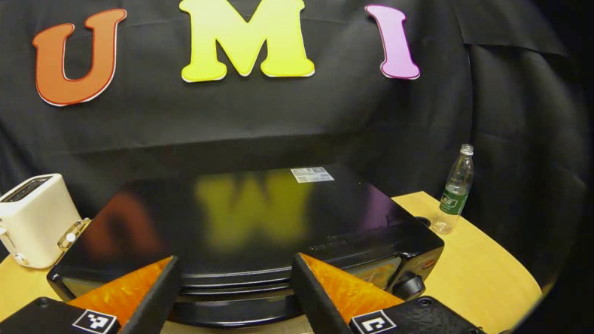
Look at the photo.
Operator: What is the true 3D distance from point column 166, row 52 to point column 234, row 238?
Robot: 49.7 cm.
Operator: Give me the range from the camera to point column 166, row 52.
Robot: 42.1 cm.
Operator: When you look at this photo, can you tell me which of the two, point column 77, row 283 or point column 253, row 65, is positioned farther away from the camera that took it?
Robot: Point column 253, row 65.
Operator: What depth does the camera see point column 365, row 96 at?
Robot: 59.5 cm.
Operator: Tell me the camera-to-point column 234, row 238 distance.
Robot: 16.2 cm.
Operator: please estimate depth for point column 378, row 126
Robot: 63.0 cm.
